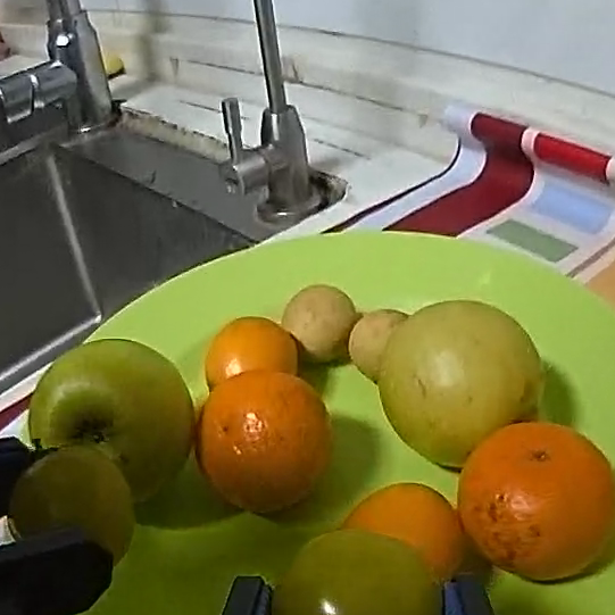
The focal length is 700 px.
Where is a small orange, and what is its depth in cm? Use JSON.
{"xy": [538, 495], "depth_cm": 16.4}
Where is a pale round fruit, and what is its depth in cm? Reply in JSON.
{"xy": [462, 371], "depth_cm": 19.3}
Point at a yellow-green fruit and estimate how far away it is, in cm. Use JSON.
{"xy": [76, 484], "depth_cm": 13.9}
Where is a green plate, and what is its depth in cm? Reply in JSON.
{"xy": [614, 387], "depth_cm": 22.6}
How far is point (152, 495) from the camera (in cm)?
19.4
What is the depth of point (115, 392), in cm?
18.2
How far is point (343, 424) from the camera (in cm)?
23.5
